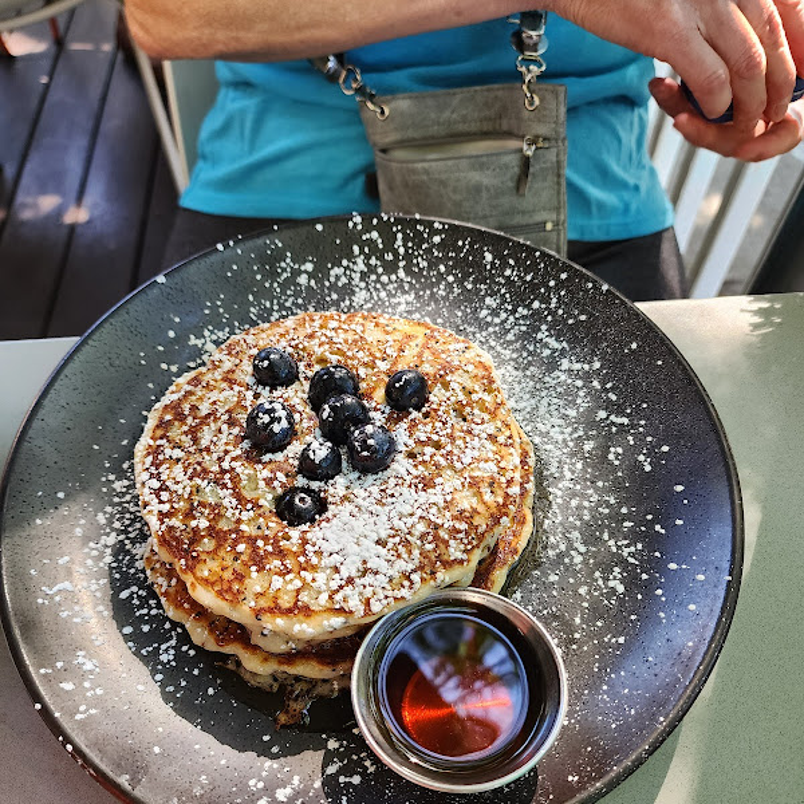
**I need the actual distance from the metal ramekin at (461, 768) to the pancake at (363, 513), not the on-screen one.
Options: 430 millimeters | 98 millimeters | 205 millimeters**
98 millimeters

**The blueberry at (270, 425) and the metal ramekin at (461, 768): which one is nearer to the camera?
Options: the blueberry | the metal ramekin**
the metal ramekin

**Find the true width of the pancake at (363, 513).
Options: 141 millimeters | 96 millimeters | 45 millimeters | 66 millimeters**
141 millimeters

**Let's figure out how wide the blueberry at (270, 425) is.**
18 millimeters.

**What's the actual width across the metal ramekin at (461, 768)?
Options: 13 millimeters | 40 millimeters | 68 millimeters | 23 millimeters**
68 millimeters

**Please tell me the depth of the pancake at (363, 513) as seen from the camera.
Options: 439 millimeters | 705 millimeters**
439 millimeters

